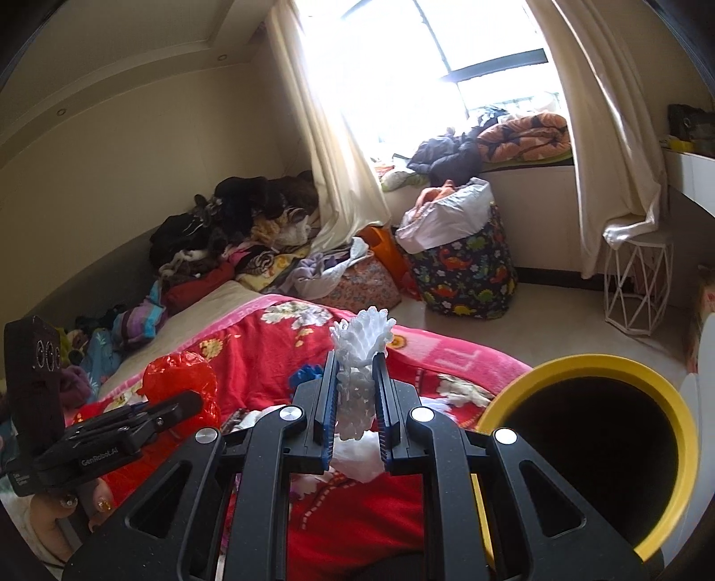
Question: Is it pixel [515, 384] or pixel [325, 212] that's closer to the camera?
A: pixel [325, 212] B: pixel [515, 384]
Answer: B

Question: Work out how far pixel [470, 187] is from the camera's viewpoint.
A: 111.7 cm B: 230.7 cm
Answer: A

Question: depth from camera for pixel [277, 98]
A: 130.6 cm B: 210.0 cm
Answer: B

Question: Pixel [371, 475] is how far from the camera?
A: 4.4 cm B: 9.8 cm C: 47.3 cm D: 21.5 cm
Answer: D

